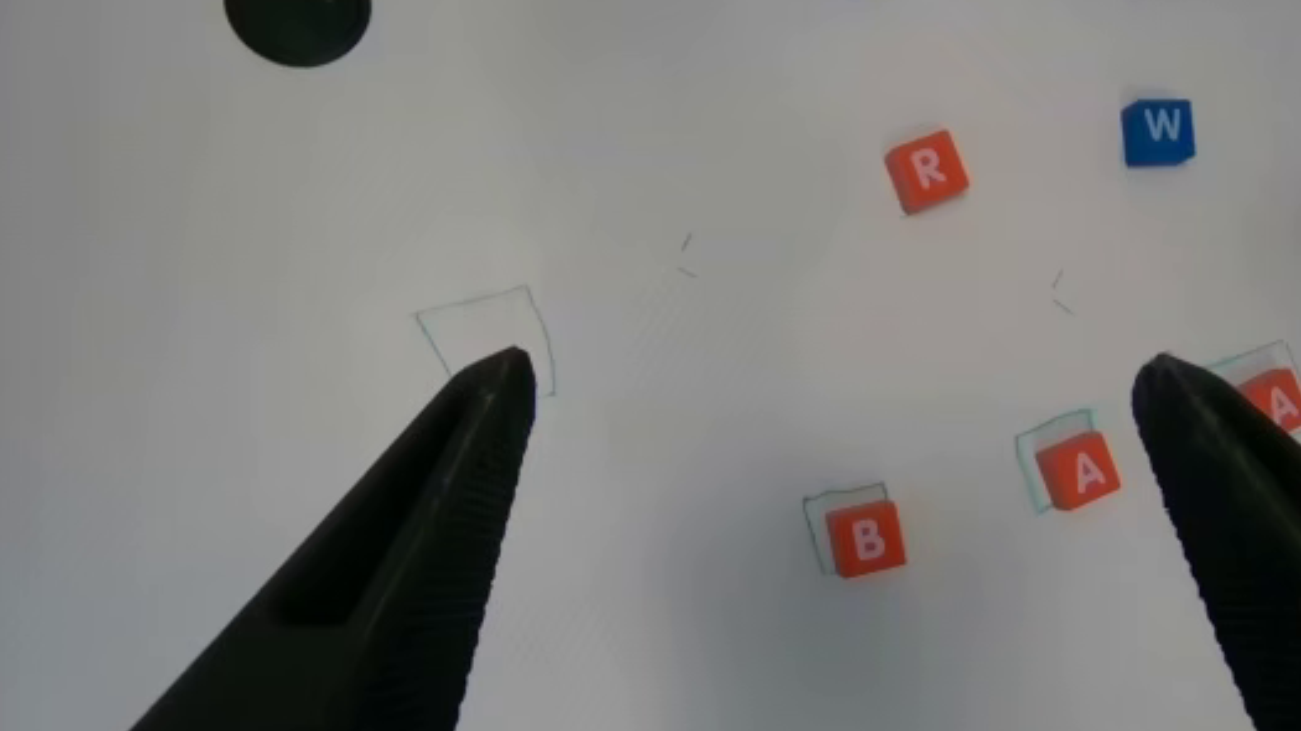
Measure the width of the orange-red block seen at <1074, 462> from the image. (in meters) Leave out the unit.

0.033

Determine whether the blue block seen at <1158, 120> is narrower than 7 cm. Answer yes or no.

yes

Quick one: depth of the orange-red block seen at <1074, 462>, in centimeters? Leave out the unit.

38.2

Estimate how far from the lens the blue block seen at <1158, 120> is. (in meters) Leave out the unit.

0.395

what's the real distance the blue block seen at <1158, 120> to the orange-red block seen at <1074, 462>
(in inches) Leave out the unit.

6.9

